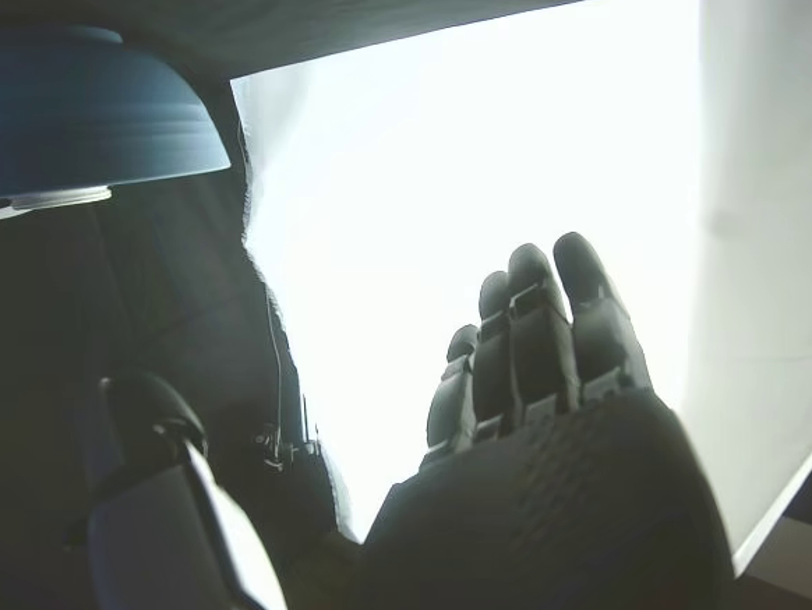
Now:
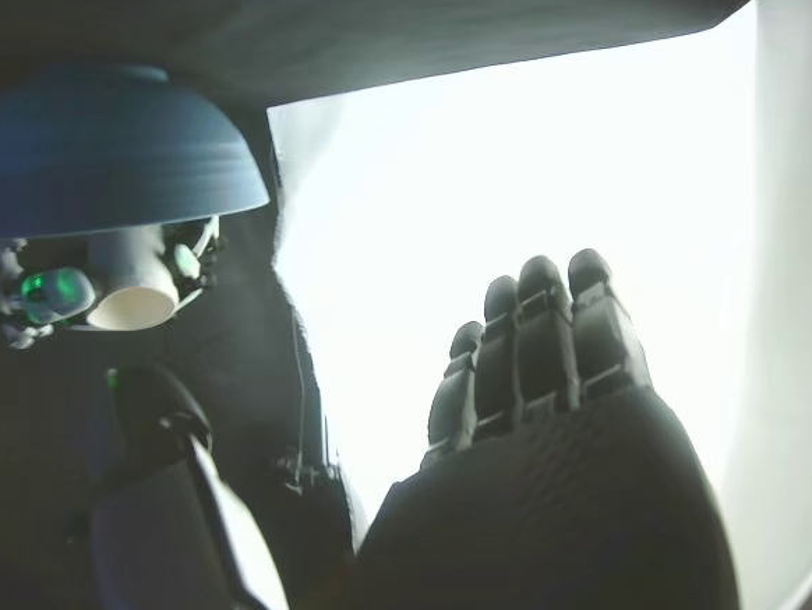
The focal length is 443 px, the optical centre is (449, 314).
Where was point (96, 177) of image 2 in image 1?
[51, 136]
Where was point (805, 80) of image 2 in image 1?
[743, 32]
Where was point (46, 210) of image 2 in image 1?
[1, 169]
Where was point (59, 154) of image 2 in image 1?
[11, 113]
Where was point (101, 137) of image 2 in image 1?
[54, 96]
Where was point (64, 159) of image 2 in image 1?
[17, 118]
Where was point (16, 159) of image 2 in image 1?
out of view
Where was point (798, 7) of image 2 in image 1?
out of view
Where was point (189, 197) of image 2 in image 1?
[147, 157]
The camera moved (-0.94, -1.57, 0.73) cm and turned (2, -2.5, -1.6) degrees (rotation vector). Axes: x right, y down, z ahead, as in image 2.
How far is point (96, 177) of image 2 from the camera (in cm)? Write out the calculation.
Same point in image 1: (51, 136)
Lens distortion: too large to triangulate
Depth by eye ≈ 18.0 cm
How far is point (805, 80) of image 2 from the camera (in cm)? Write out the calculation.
Same point in image 1: (743, 32)
Lens distortion: too large to triangulate
Depth by eye ≈ 17.9 cm
